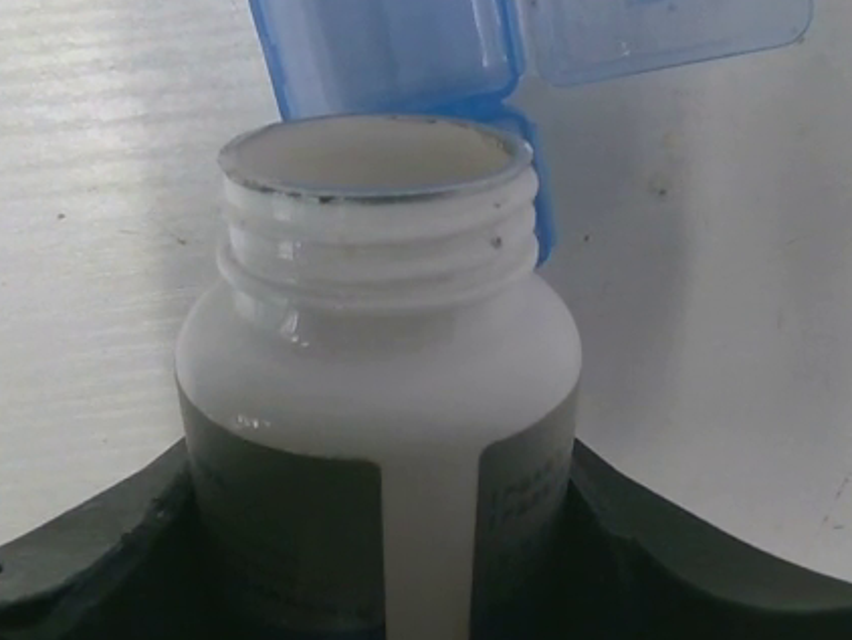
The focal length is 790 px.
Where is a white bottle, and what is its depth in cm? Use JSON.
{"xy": [382, 360], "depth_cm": 8.1}
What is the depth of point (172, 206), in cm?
15.3
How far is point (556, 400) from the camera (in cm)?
8.8
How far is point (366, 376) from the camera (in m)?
0.081
